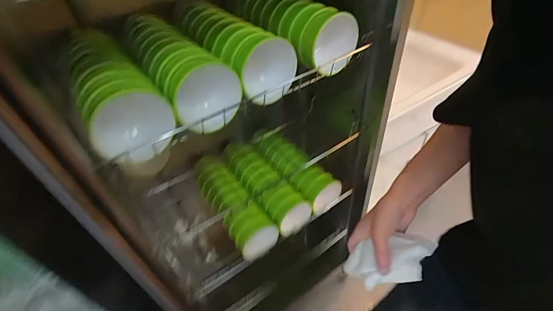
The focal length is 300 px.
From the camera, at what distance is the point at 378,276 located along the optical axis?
1.372 ft

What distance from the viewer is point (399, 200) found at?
0.42 m

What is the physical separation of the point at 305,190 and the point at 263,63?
434mm

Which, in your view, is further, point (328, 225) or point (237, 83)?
point (328, 225)

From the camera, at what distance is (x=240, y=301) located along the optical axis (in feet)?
3.00

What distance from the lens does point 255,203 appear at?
0.80 meters

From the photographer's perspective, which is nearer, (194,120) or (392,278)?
(392,278)

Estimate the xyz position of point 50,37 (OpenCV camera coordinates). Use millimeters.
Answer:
(-399, -209, 527)

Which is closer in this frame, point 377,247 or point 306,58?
point 377,247

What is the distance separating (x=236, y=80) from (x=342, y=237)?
2.405 feet

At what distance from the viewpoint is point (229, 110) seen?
1.502 ft

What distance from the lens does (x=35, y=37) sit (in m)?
0.52

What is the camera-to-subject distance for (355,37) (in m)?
0.60

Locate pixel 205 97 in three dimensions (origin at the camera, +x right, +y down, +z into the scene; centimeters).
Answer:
(-11.2, -9.1, 46.6)

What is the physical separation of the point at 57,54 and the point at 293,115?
25.12 inches

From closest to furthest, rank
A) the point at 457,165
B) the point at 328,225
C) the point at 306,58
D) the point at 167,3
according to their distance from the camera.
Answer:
the point at 457,165 < the point at 306,58 < the point at 167,3 < the point at 328,225

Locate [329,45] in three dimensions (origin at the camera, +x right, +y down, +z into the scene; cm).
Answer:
(10.3, -21.4, 57.7)

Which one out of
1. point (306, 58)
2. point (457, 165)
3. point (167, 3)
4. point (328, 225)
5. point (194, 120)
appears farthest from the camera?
point (328, 225)

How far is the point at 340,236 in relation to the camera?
3.310 feet

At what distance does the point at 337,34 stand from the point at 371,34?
0.322 feet

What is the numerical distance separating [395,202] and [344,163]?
0.46 meters

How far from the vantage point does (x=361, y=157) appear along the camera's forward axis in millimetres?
876

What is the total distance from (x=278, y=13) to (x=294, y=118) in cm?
43.0
